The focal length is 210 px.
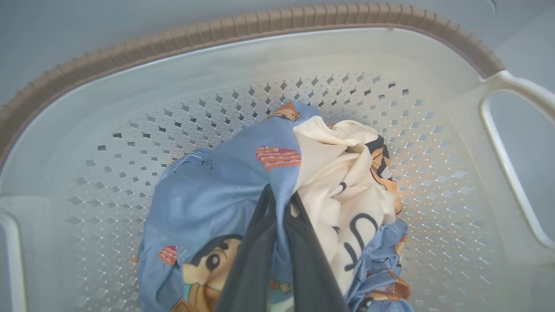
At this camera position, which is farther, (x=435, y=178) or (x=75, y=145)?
(x=435, y=178)

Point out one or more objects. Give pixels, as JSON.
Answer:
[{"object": "light blue garment", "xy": [217, 186]}]

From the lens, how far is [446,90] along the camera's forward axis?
0.128 metres

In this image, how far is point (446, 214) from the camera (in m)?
0.150

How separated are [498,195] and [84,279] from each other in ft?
0.786

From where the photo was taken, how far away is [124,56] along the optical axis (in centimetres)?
8.8

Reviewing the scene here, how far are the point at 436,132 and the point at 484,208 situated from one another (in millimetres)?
55

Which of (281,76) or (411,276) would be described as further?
(411,276)

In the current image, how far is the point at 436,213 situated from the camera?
0.157m

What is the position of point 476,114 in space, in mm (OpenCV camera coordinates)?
(117, -21, 119)

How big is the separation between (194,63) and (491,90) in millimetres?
158

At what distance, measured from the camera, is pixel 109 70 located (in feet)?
0.285

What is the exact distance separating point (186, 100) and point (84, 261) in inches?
4.25

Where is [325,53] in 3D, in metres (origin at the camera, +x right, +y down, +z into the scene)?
(0.028, -0.056, 0.121)

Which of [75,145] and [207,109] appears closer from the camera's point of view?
[75,145]

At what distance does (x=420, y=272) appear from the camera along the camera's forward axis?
0.546 ft

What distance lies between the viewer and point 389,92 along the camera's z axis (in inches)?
5.86

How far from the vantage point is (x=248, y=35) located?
10.0 centimetres
